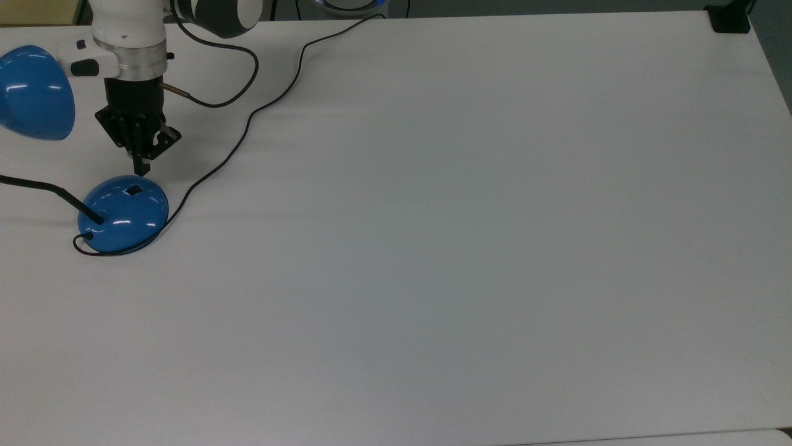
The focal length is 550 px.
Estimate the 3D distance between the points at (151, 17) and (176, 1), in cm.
5.0
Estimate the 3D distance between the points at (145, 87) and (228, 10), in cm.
15.4
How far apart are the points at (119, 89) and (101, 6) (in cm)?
11.2
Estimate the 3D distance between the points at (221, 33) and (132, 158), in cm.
24.9
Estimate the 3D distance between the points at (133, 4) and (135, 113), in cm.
15.5
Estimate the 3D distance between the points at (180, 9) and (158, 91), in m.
0.113
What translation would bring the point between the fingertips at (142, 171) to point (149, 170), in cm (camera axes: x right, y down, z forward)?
1.5, -0.2, -0.8
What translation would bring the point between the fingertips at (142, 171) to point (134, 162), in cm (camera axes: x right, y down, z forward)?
-0.1, -1.2, -2.3
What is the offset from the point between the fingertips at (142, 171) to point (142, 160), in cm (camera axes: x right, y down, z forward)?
1.2, -1.5, -2.5
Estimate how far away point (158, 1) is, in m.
0.671
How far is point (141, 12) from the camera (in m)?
0.660
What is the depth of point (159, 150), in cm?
80.5
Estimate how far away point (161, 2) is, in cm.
68.0
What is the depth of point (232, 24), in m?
0.715
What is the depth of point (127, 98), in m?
0.733
